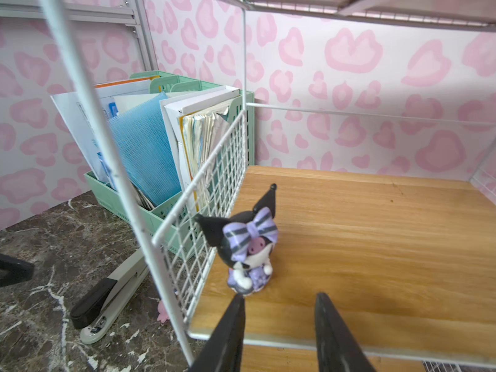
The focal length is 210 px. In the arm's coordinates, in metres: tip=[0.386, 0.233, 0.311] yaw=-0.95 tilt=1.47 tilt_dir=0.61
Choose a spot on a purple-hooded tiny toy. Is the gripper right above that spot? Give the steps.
Purple-hooded tiny toy: at (242, 235)
Where the gripper would land: (274, 352)
Gap right in the image ≈ -0.021 m
Gap up in the image ≈ 0.029 m
Image right, in the arm's axes = (cos(yaw), sin(yaw)) = (cos(-0.95), sin(-0.95)) = (0.582, -0.813)
Image up, in the arm's axes = (-sin(yaw), cos(yaw)) = (0.813, 0.582)
Move = gap right × image right + gap up × image up = -0.021 × (0.582, -0.813) + 0.029 × (0.813, 0.582) = (0.011, 0.034) m
Goal = tip + move = (0.386, 0.233) + (0.011, 0.034) = (0.397, 0.267) m
Length of the move = √(0.011² + 0.034²) = 0.036 m
Lined up (within 0.02 m)? 0.036 ≥ 0.02, so no
